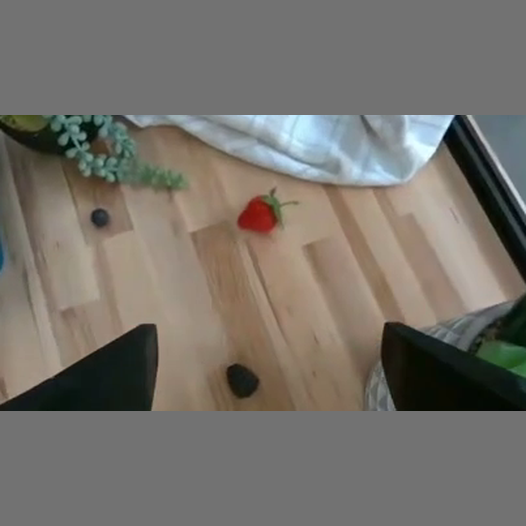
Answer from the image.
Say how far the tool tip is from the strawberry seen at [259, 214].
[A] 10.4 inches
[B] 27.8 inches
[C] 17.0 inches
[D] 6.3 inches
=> A
